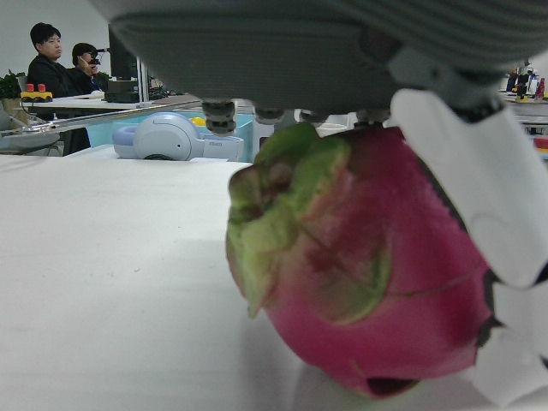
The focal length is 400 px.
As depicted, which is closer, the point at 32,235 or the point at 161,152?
the point at 32,235

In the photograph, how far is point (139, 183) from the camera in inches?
17.87

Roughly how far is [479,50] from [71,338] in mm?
209

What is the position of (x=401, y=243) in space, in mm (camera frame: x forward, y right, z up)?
(107, 34, -11)

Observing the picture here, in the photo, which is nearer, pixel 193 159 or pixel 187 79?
pixel 187 79

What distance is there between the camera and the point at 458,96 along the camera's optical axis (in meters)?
0.07

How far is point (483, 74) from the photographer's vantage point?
7.1cm

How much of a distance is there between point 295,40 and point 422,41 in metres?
0.03

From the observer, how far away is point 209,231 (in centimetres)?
32.6

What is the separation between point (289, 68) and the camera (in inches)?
3.45

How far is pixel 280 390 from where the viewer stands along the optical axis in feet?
0.55

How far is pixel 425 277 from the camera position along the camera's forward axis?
0.11 meters

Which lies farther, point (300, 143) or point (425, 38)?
point (300, 143)

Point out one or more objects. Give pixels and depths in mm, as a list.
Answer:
- blurred close-up dragon fruit (360, 265): 109 mm

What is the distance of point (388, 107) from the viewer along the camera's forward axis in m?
0.10

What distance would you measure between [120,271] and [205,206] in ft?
0.44

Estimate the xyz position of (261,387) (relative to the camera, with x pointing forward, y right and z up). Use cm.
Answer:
(16.7, -0.6, -7.8)

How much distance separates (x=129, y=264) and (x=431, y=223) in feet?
0.71
